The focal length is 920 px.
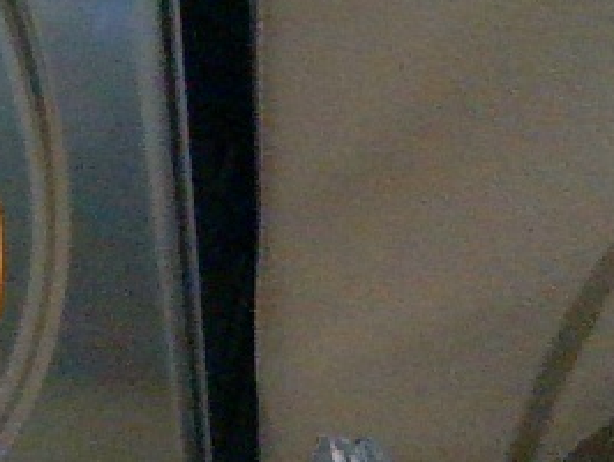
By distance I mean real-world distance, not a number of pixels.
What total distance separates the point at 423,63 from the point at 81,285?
5.86 inches

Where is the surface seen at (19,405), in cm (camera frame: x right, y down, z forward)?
(-11.9, 7.2, 37.1)

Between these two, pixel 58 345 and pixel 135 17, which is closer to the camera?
pixel 135 17

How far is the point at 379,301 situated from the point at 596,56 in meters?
0.121

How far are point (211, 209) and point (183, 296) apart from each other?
0.038 m

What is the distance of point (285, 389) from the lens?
0.390 meters

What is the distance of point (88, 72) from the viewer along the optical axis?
306 mm

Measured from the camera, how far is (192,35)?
0.327 metres

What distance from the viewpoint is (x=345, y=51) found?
32.0 centimetres

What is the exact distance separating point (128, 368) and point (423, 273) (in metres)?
0.121

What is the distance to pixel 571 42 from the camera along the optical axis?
0.312 meters

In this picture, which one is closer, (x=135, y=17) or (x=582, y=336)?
(x=135, y=17)

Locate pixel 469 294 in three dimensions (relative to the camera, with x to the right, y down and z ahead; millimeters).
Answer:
(62, 25, 359)

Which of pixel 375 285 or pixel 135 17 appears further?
pixel 375 285

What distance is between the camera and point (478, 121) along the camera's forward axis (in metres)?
0.327

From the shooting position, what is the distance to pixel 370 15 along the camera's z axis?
0.314 meters

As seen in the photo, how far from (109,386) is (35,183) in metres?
0.090

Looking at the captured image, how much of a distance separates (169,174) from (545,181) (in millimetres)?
134

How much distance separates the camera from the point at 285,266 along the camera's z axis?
36.3 cm

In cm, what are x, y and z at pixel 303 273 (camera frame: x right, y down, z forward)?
(-0.2, 1.7, 36.4)

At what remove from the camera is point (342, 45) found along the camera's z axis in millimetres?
319
